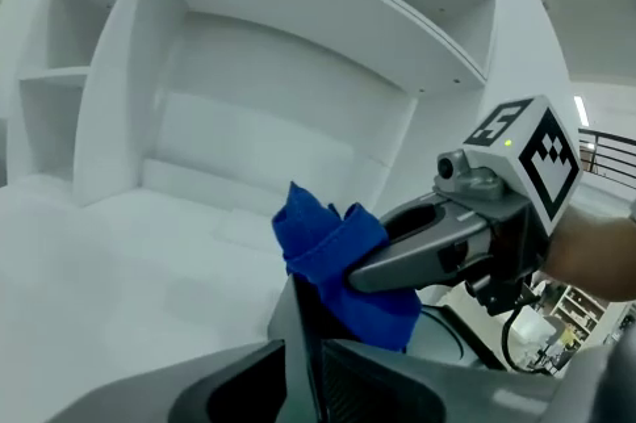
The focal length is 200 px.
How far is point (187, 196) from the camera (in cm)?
48.8
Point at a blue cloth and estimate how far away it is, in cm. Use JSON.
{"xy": [321, 243], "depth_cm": 12.5}
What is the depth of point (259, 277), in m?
0.30
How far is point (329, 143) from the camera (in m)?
0.52
